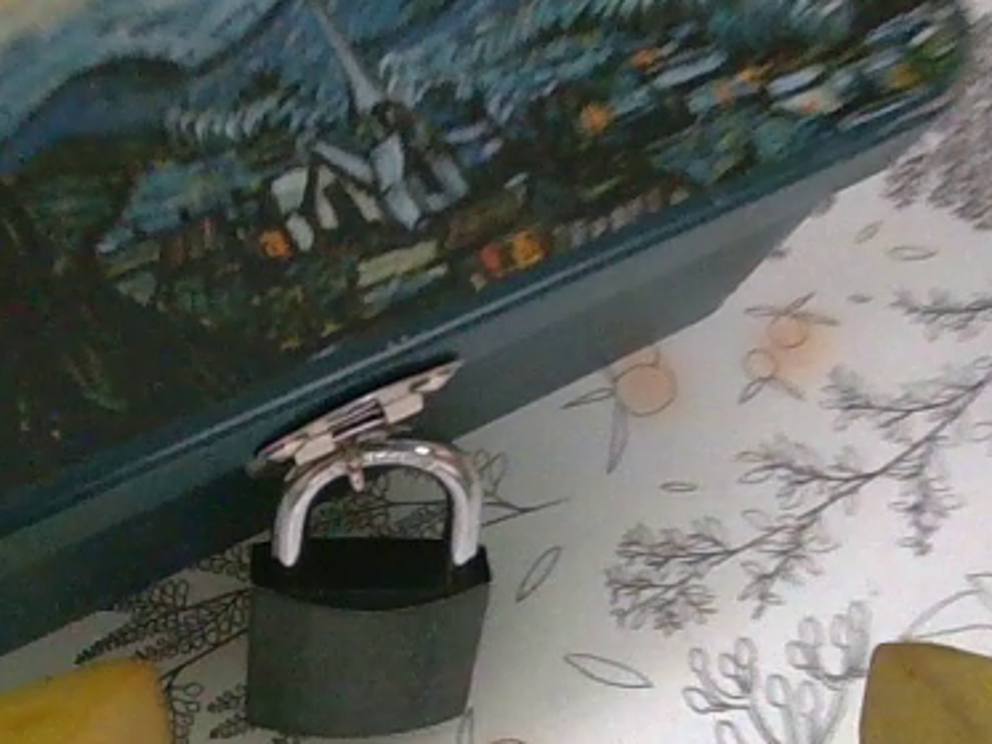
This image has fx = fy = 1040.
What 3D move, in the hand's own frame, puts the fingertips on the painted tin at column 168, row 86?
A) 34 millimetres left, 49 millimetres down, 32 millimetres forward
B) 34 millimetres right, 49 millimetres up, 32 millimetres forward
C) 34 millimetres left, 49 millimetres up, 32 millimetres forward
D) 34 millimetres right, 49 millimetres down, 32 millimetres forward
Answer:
C) 34 millimetres left, 49 millimetres up, 32 millimetres forward
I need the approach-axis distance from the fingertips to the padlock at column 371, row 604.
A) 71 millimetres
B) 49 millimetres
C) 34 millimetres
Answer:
C) 34 millimetres
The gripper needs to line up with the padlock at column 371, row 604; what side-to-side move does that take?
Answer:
18 millimetres left
